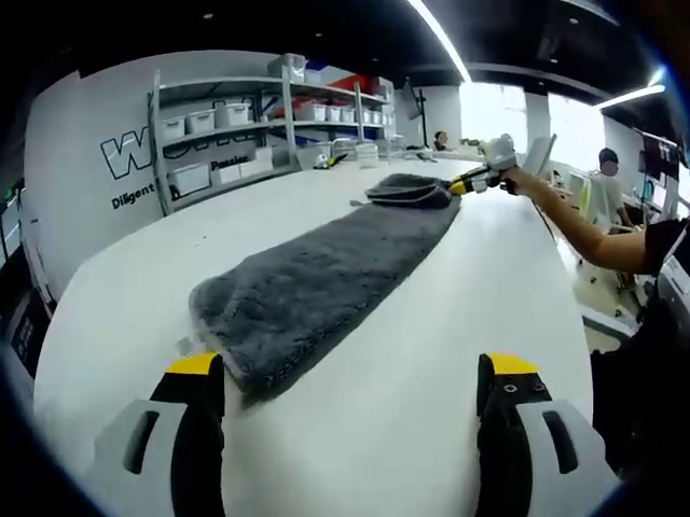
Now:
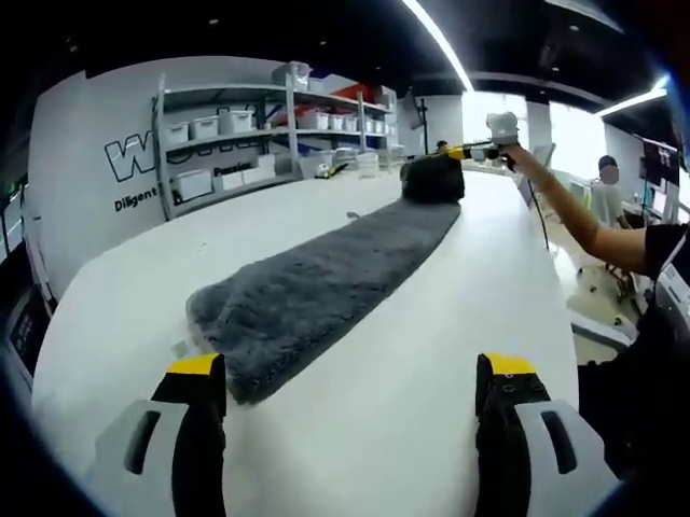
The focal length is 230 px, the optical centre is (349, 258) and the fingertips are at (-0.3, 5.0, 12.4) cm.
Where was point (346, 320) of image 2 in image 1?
[360, 309]
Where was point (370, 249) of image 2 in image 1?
[378, 237]
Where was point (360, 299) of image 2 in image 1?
[372, 288]
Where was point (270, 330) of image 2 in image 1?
[279, 322]
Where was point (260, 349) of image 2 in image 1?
[271, 343]
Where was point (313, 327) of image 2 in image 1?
[326, 319]
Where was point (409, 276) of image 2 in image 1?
[419, 263]
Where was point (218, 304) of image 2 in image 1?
[223, 297]
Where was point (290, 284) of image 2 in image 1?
[298, 275]
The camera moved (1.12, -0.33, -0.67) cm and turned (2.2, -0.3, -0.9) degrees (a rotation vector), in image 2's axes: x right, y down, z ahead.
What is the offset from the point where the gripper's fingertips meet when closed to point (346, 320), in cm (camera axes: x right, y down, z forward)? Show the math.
Match in image 1: (360, 309)
Lens distortion: too large to triangulate
Depth by eye ≈ 18.7 cm
Right of the camera ≈ -0.2 cm
Down from the camera ≈ 5.2 cm
Offset = (right, down, depth) − fingertips = (-0.2, 5.2, 18.7) − (-0.3, 5.0, 12.4) = (0.1, 0.2, 6.3) cm
Would closing now pinch that exact spot? no
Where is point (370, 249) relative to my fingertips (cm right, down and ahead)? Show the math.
Match in image 1: (378, 237)
Lens distortion: small
With the camera's turn undone = (378, 237) rotated by (-2.2, 0.3, 0.9) degrees = (379, 246)
Shift in x = 379 − 370 = 9 px, too small to triangulate
Depth by eye ≈ 30.6 cm
Right of the camera = (x − centre x) × depth ÷ focal length = (370 − 349) × 30.6 ÷ 230 = 2.8 cm
Down from the camera = (y − centre y) × depth ÷ focal length = (249 − 258) × 30.6 ÷ 230 = -1.2 cm
Offset = (right, down, depth) − fingertips = (2.8, -1.2, 30.6) − (-0.3, 5.0, 12.4) = (3.1, -6.2, 18.2) cm
Would closing now pinch that exact spot? no
